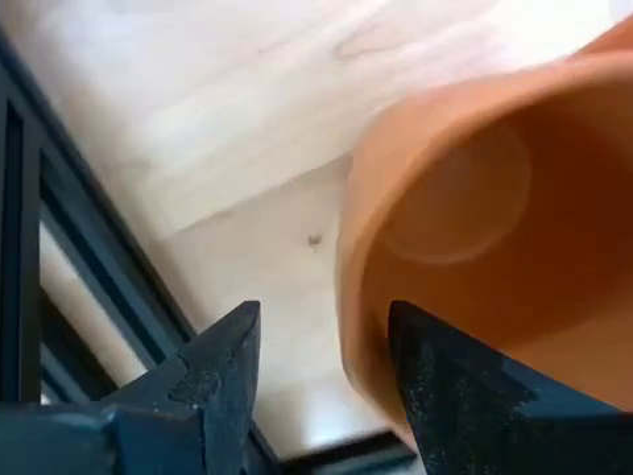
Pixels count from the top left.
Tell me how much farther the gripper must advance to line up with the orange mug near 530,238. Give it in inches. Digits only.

2

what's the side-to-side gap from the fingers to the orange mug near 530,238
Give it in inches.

right: 3

